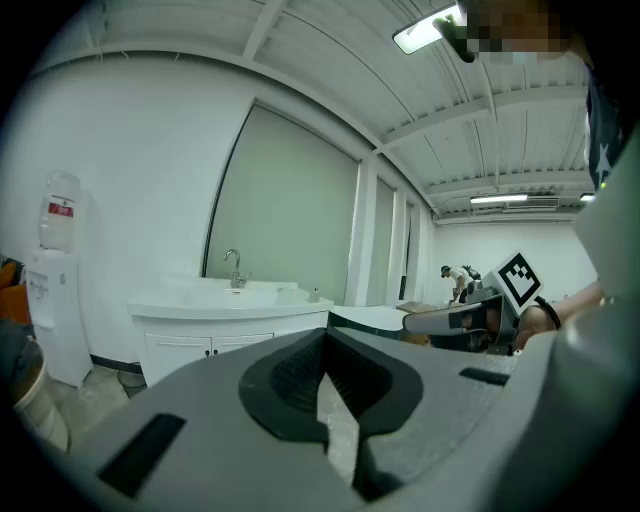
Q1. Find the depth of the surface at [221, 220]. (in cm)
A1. 107.7

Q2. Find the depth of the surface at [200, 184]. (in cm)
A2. 83.3

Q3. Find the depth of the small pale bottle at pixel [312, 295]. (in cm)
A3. 95.7

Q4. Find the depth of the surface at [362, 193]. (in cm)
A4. 195.7

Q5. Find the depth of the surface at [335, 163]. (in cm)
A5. 177.8

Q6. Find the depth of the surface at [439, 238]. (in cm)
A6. 362.1

